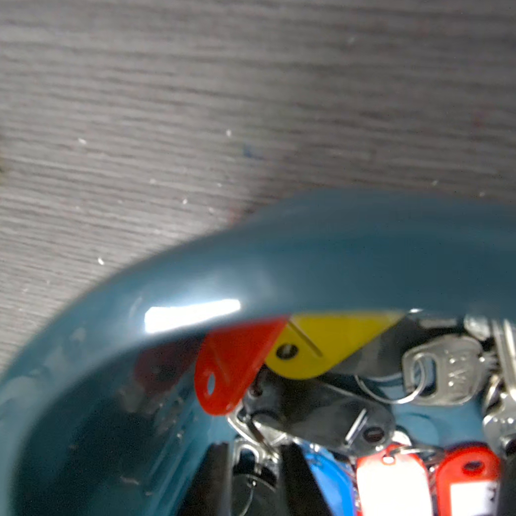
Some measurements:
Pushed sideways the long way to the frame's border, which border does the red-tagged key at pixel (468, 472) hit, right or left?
Left.

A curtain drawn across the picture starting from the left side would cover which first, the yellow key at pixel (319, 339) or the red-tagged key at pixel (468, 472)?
The yellow key.

